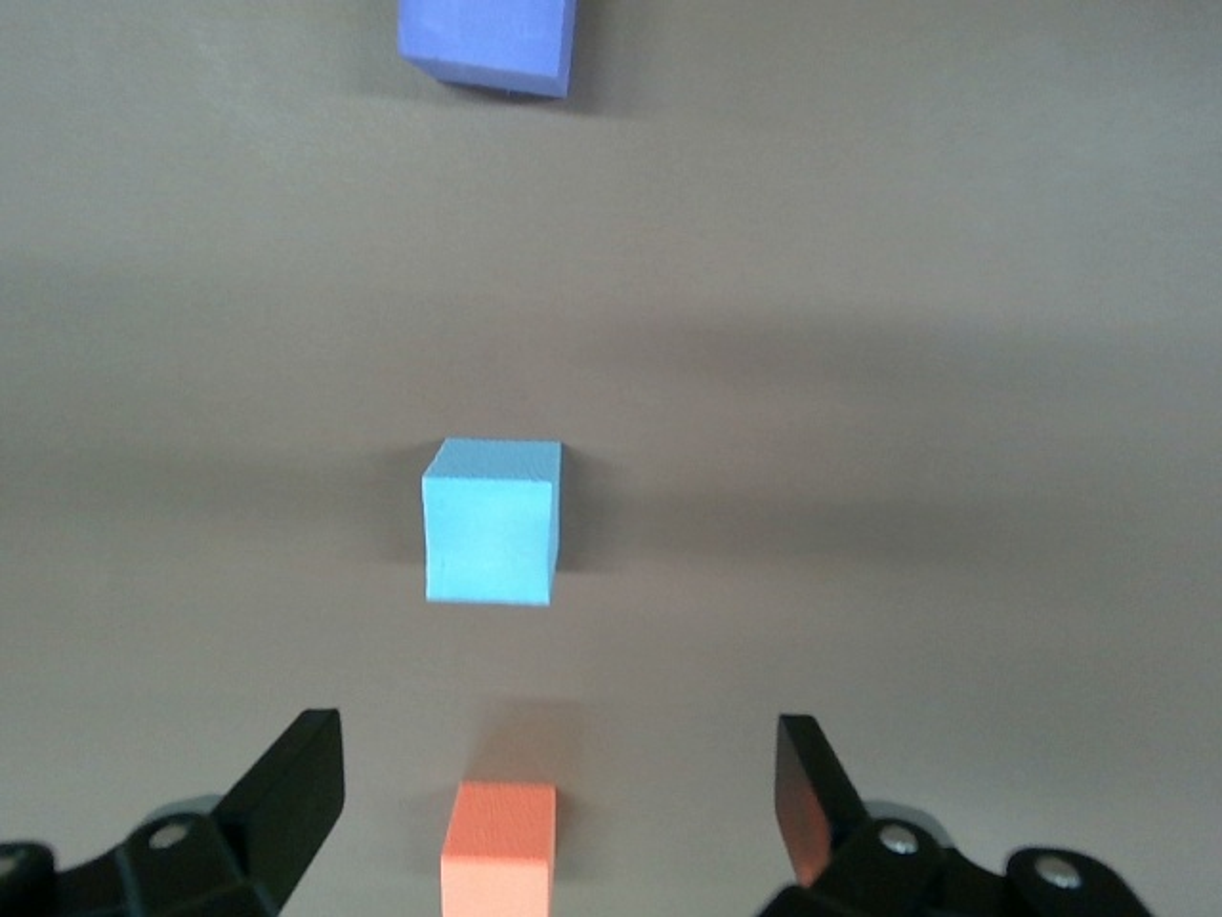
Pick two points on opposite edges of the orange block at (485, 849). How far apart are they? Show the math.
True size: about 6.2 cm
Edge pixels: (443, 849), (554, 849)
Size in the image = 554 - 443 = 111 px
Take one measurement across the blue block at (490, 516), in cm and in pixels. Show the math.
True size: about 8.2 cm
Edge pixels: (488, 602), (492, 439)
Size in the image = sqrt((492 - 488)^2 + (602 - 439)^2) = 163 px
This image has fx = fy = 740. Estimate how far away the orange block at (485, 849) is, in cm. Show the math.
Depth = focal length * true size / size in the image = 740 * 6.2 / 111 = 41.3 cm
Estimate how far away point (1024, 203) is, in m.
0.349
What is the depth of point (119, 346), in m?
0.364
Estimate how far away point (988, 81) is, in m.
0.331
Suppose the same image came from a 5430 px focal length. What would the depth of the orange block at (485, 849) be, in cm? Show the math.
Depth = focal length * true size / size in the image = 5430 * 6.2 / 111 = 303.3 cm
